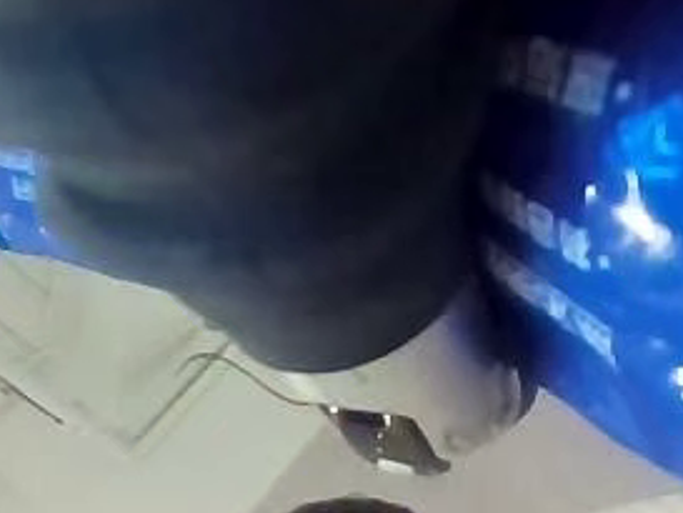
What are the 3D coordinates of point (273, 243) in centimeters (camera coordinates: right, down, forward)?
(-0.6, -0.1, 7.0)

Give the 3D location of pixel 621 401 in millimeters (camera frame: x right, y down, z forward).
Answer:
(32, 16, 81)

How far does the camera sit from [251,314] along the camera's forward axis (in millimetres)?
75

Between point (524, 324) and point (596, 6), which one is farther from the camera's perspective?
point (524, 324)

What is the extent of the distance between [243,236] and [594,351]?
41 mm

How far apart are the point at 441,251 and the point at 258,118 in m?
0.028

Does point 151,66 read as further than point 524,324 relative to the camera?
No

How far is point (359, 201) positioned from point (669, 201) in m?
0.029

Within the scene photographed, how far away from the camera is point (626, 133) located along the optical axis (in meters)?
0.070

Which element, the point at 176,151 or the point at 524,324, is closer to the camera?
the point at 176,151

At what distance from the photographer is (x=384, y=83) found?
0.209ft

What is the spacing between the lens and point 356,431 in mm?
91

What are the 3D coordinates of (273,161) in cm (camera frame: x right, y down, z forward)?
(-0.5, -0.8, 6.4)

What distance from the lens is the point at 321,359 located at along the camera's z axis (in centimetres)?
8.1

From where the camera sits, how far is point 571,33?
7.3 cm

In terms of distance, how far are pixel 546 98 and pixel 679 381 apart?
0.108 ft

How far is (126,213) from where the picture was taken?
69 millimetres

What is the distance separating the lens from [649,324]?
0.074 m

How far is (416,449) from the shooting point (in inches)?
3.67

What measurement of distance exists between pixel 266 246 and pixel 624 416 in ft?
0.146
